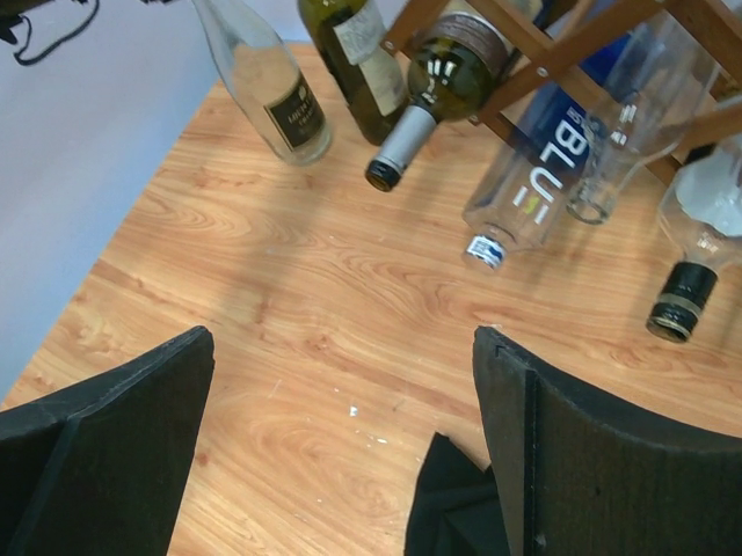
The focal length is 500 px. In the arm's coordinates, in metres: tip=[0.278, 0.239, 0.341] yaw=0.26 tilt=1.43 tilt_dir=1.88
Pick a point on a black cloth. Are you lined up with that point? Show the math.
Black cloth: at (457, 527)
Where the gripper would land if lowered straight down: (494, 492)
Error right in the picture ≈ -0.025 m
Error up in the picture ≈ -0.028 m
Picture right, in the arm's axes = (cos(yaw), sin(yaw)) = (cos(0.26), sin(0.26)) = (0.966, 0.257)
Picture up, in the arm's axes = (-sin(yaw), cos(yaw)) = (-0.257, 0.966)
Move = error right · picture right + error up · picture up = -0.025 · (0.966, 0.257) + (-0.028) · (-0.257, 0.966) = (-0.017, -0.033) m
Goal = tip + move = (0.278, 0.239) + (-0.017, -0.033) = (0.261, 0.206) m
Distance to move = √((-0.017)² + (-0.033)²) = 0.037 m
Lined up (within 0.02 m)? 0.037 ≥ 0.02, so no
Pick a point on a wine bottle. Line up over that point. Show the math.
Wine bottle: at (733, 202)
Where the gripper would land if lowered straight down: (494, 492)
Error right in the picture ≈ 0.200 m
Error up in the picture ≈ 0.159 m
Picture right, in the arm's axes = (cos(yaw), sin(yaw)) = (cos(0.26), sin(0.26)) = (0.966, 0.257)
Picture up, in the arm's axes = (-sin(yaw), cos(yaw)) = (-0.257, 0.966)
Move = error right · picture right + error up · picture up = 0.200 · (0.966, 0.257) + 0.159 · (-0.257, 0.966) = (0.152, 0.205) m
Goal = tip + move = (0.278, 0.239) + (0.152, 0.205) = (0.430, 0.444) m
Distance to move = √(0.152² + 0.205²) = 0.255 m
Lined up to begin with (within 0.02 m)? 0.255 ≥ 0.02, so no
